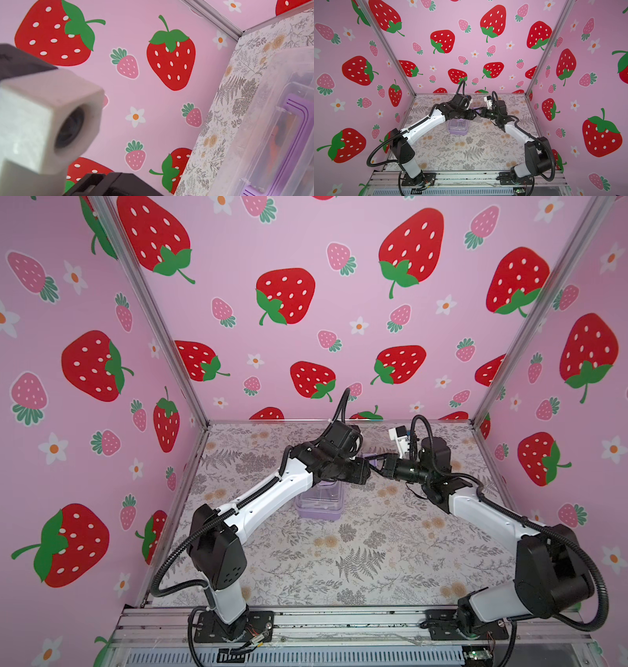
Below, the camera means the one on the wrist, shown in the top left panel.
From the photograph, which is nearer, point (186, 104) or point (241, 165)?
point (241, 165)

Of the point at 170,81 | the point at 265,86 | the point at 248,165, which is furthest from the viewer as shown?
the point at 170,81

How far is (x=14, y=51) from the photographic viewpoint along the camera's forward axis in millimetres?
101

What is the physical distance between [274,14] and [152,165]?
59.8 cm

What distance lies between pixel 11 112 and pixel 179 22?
2.408 feet

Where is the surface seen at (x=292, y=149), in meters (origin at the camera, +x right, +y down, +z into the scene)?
(0.136, 0.048, 0.187)

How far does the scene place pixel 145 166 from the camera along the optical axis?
0.75m

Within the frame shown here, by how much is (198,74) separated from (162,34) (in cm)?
17.3

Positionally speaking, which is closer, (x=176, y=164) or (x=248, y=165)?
(x=248, y=165)

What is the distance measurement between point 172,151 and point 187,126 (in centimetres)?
10.1

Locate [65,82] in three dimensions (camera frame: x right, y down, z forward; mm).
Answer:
(-35, -5, 99)

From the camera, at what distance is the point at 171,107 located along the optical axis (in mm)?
763

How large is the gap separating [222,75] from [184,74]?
0.15 meters

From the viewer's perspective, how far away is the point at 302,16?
1.478 ft

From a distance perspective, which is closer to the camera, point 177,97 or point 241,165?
point 241,165

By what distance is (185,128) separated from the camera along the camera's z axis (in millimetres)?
775

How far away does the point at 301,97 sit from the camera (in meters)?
0.20

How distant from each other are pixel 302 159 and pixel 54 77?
20.0cm

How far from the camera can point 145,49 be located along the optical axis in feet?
2.44

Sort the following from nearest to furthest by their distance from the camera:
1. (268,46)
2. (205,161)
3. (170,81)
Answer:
1. (268,46)
2. (205,161)
3. (170,81)

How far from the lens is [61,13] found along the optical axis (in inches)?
27.60

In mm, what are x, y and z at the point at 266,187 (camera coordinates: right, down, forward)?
(116, 89, 200)

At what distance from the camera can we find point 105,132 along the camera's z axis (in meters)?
0.72
